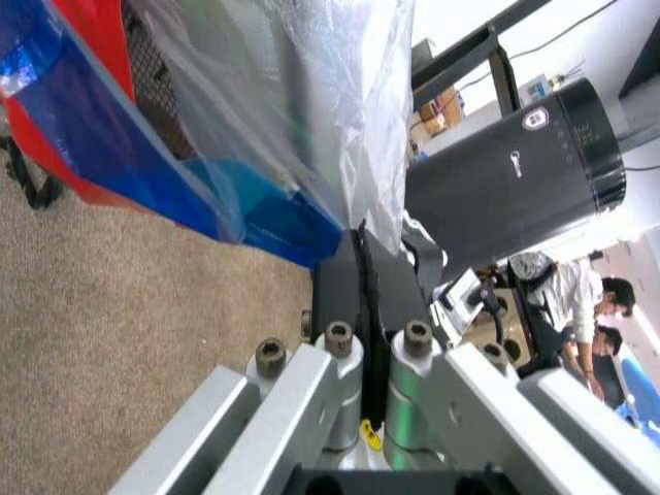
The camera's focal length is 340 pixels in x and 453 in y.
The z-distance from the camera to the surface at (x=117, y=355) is 39 cm.
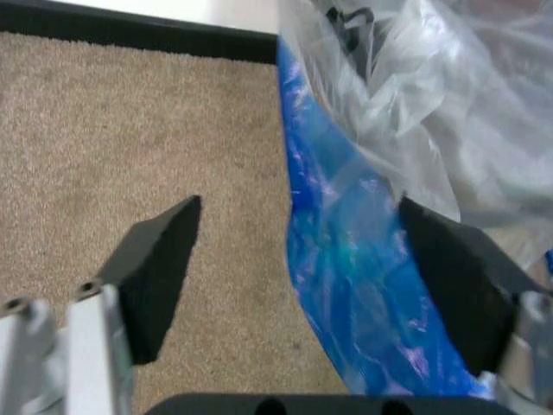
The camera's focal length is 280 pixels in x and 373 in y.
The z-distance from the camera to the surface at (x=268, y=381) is 39 cm.
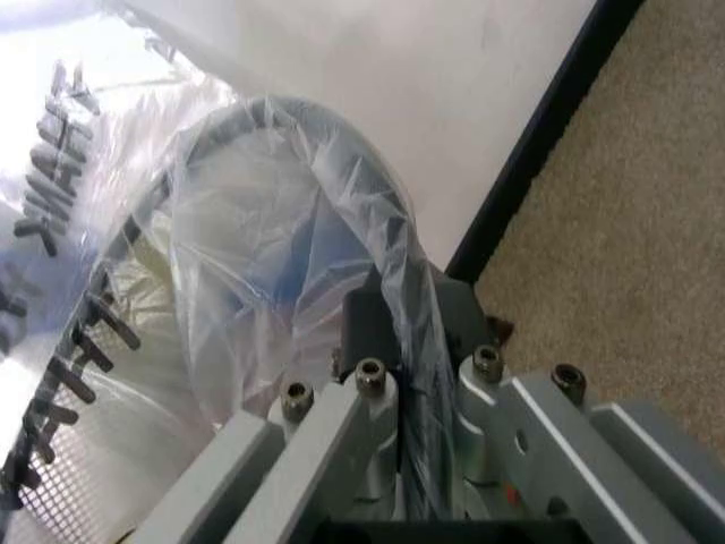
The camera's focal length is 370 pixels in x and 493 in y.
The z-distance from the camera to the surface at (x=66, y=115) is 26 cm.
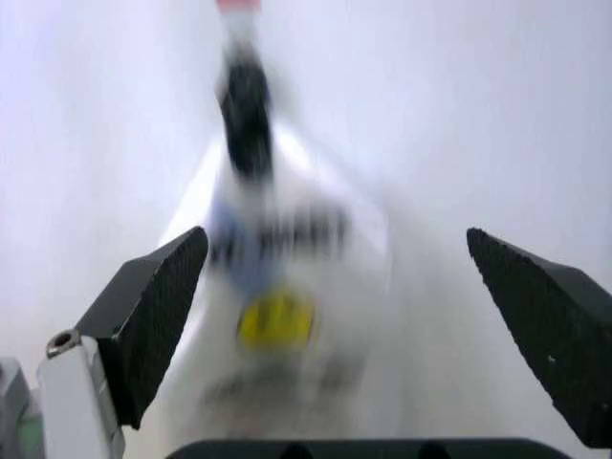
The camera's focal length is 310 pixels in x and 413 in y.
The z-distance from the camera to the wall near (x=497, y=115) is 35 cm.
